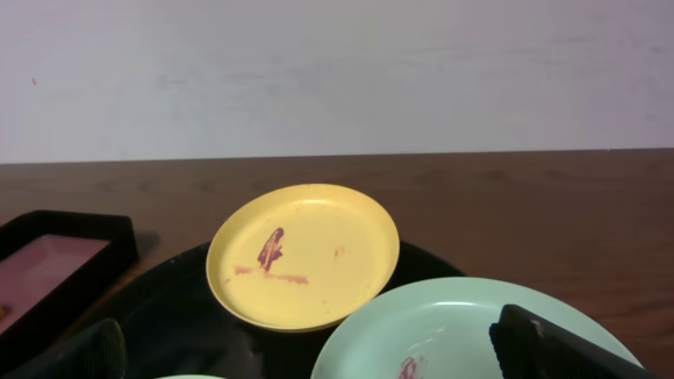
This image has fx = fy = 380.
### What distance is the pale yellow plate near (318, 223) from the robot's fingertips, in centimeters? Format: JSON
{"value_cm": 31}

